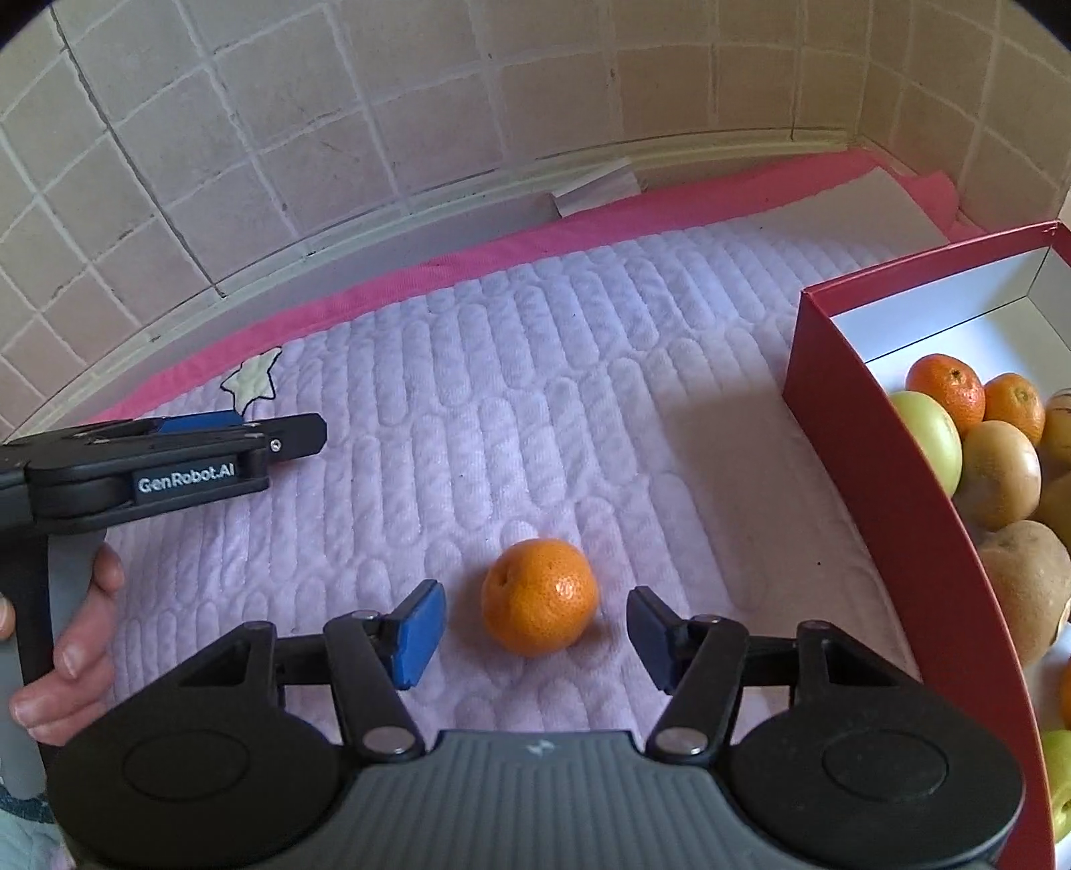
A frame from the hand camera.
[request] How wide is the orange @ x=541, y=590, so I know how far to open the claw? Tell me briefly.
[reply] About 0.04 m across.
